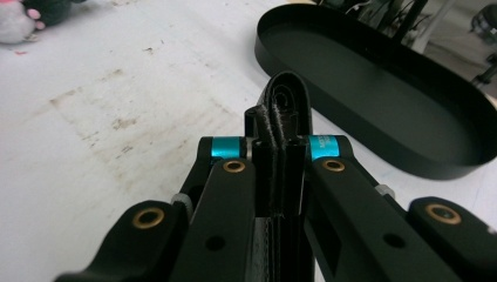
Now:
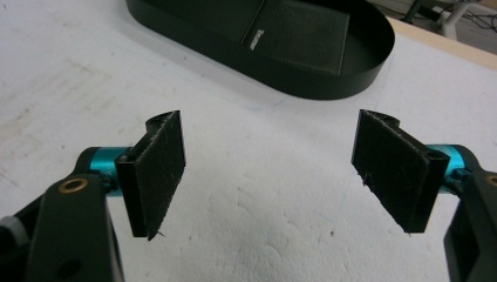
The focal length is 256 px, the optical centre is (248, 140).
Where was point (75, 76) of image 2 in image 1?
[218, 116]
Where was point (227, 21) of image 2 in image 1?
[340, 82]
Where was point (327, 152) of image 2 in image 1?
hidden
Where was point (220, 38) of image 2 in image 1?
[346, 108]
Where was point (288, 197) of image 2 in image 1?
hidden
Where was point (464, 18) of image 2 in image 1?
out of view
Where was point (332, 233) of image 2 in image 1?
out of view
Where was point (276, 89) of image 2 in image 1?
[383, 160]
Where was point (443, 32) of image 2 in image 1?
out of view
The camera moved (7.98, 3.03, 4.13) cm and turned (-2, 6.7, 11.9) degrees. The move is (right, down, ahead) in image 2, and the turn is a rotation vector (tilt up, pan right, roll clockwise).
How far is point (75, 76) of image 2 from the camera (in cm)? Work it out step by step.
In image 1: (218, 116)
Lens distortion: small
With the camera's turn undone = (218, 116) rotated by (2, -6.7, -11.9) degrees = (182, 116)
Parallax in x = 182 − 75 = 107 px
Pixels from centre = 182 − 248 = -66 px
Depth = (focal length × move right − pixels from centre × move ahead) ÷ parallax = (256 × 7.98 − (-66) × 4.13) ÷ 107 = (2042.88 − (-272.58)) ÷ 107 = 2315.46 ÷ 107 = 21.6 cm
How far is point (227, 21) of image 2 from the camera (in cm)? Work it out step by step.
In image 1: (340, 82)
Lens distortion: small
With the camera's turn undone = (340, 82) rotated by (2, -6.7, -11.9) degrees = (294, 60)
Parallax in x = 294 − 227 = 67 px
Pixels from centre = 294 − 248 = 46 px
Depth = (focal length × move right − pixels from centre × move ahead) ÷ parallax = (256 × 7.98 − 46 × 4.13) ÷ 67 = (2042.88 − 189.98) ÷ 67 = 1852.9 ÷ 67 = 27.7 cm
